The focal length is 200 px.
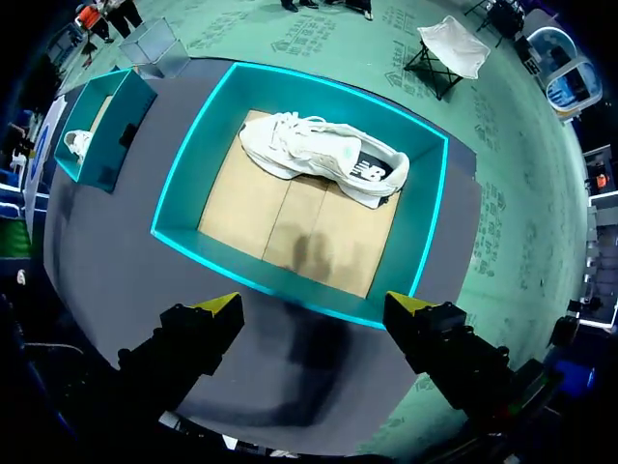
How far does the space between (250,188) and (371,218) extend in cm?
23.4

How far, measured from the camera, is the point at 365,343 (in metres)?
0.369

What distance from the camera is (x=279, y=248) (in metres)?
0.363

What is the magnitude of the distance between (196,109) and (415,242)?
52.8 cm

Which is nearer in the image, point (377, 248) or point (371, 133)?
point (371, 133)

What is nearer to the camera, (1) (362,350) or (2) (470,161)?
(1) (362,350)

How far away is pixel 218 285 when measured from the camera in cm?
35.9

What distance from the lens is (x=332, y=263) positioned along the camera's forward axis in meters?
0.368

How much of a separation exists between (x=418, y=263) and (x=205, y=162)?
36.2cm

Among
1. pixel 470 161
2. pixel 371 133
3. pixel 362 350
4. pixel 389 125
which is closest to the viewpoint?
pixel 389 125

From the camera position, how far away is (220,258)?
261mm

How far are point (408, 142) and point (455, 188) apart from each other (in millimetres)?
204

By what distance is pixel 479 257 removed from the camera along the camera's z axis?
1.238 meters

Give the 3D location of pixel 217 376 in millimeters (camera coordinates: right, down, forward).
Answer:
(-225, 365, 342)

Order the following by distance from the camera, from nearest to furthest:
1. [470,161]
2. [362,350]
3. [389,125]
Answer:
[389,125] → [362,350] → [470,161]

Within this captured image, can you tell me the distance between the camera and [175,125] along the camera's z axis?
37.0cm

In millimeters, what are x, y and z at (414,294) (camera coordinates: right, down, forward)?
(218, 155, 381)

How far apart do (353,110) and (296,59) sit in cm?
145.4

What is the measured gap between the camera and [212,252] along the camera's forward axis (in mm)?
270

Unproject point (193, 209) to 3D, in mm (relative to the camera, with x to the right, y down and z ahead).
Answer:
(-211, -23, 318)

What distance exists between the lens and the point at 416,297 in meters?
0.381

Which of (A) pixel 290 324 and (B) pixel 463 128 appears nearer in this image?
(A) pixel 290 324

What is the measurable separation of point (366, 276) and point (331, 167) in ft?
0.711
